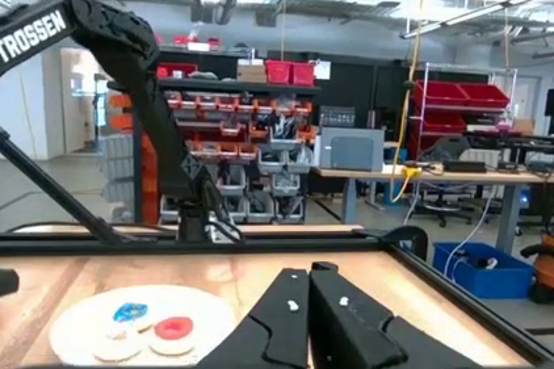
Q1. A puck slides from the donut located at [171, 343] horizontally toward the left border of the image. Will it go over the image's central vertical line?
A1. no

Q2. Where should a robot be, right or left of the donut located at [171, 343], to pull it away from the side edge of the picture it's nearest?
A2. right

